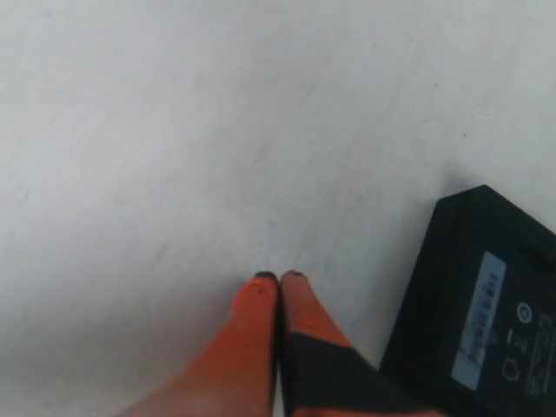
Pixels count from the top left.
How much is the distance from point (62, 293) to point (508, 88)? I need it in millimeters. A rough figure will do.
197 millimeters
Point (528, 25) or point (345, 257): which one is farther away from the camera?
point (528, 25)
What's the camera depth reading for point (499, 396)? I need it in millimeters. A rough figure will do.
121 millimeters
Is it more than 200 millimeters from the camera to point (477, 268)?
nope
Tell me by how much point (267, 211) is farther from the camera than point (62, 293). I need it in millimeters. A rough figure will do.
27 millimeters
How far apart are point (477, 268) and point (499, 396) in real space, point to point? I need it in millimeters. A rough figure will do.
35 millimeters
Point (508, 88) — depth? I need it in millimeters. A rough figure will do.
197 millimeters
